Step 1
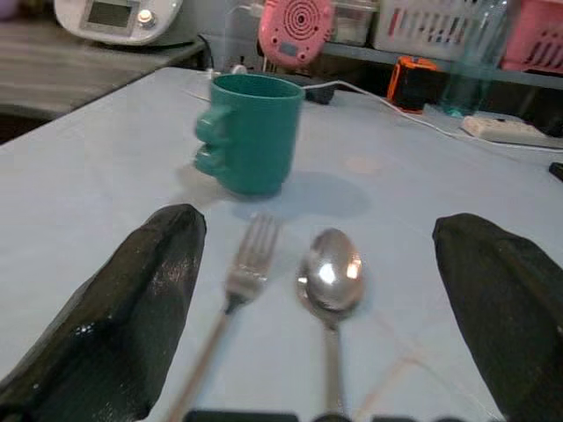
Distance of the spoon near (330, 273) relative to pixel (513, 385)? 152 mm.
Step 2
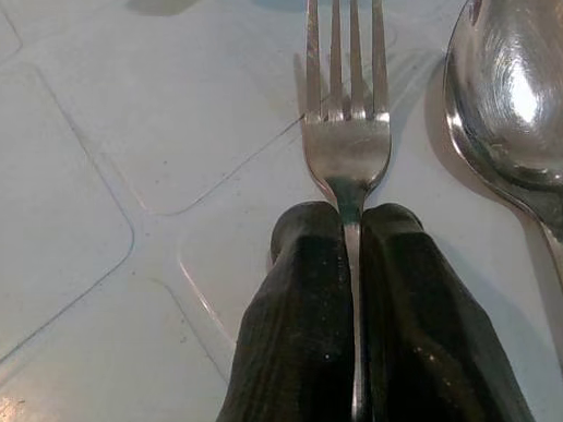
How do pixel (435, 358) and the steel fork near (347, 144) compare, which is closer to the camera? Pixel (435, 358).
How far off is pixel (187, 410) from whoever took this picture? 94 mm.
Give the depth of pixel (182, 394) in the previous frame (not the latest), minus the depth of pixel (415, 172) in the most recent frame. 48 mm.
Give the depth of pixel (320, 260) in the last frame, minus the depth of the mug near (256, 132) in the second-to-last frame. -194 mm.
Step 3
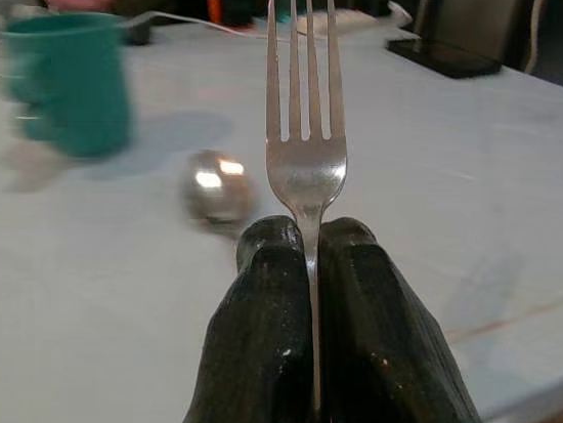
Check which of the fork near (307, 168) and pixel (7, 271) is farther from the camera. Pixel (7, 271).
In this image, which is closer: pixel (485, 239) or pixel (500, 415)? Pixel (500, 415).
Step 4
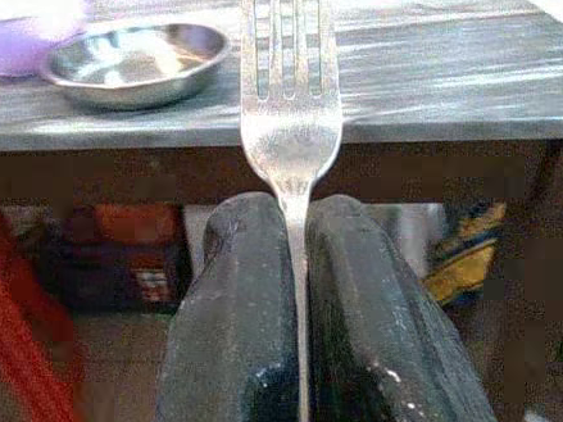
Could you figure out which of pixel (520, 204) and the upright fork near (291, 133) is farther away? Pixel (520, 204).
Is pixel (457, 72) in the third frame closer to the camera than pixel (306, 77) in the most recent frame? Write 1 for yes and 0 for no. 0
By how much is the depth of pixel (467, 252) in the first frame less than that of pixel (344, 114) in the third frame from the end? 37 mm.
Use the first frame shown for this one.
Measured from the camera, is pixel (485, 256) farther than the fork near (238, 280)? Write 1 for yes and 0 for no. 0
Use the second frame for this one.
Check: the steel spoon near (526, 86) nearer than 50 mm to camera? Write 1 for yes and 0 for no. 0
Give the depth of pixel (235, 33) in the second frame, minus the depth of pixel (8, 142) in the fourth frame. -211 mm.
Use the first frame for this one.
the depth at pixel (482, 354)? 78 mm.
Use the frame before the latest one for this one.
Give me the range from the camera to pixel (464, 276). 217 mm.
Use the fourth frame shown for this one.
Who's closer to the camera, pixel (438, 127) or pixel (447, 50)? Pixel (438, 127).
